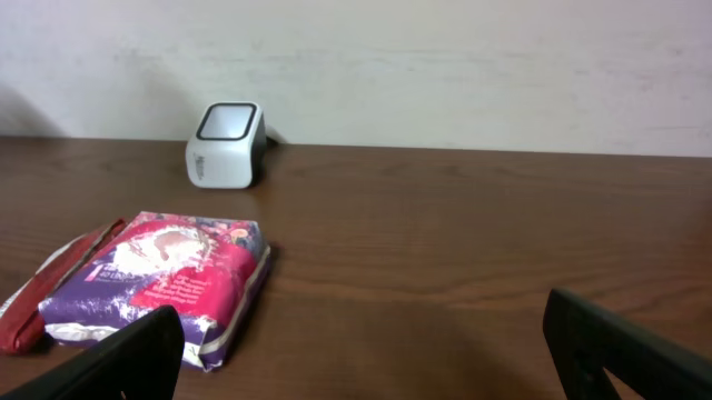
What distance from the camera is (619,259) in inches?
14.38

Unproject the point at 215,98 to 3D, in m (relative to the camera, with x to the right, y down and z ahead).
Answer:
(-0.229, -0.167, 0.600)

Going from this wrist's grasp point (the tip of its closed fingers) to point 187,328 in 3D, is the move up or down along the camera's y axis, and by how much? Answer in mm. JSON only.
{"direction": "down", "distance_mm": 51}

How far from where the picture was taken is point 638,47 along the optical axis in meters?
0.50

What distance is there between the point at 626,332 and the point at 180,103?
66.9cm

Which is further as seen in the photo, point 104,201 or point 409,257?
point 104,201

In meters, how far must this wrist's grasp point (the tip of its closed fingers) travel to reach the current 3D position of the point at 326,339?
0.21

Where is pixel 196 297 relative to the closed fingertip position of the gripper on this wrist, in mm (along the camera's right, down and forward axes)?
(-109, 34, 156)

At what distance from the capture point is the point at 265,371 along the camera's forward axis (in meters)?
0.26

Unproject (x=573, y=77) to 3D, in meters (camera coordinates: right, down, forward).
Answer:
(0.327, -0.180, 0.530)

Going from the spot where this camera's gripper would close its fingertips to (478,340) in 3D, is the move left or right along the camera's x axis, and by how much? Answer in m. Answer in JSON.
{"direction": "right", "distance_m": 0.100}

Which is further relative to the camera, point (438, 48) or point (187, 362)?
point (438, 48)

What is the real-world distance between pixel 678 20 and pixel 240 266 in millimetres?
636

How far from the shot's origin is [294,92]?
1.907 feet

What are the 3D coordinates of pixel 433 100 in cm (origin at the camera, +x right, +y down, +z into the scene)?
(12.7, -15.4, 56.6)

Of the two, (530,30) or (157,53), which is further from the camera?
(157,53)

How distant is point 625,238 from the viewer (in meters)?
0.39

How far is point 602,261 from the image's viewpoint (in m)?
0.36

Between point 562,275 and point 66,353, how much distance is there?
0.43 metres

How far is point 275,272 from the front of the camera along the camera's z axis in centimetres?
35.2

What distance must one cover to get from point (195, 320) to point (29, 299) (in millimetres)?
152

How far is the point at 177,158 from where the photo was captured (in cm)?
58.0

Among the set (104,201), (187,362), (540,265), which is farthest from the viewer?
(104,201)

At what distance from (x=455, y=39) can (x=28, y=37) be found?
26.56 inches

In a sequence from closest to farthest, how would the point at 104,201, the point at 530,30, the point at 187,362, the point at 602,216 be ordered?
the point at 187,362 < the point at 602,216 < the point at 104,201 < the point at 530,30

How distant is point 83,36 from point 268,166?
364mm

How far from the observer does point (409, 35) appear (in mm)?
522
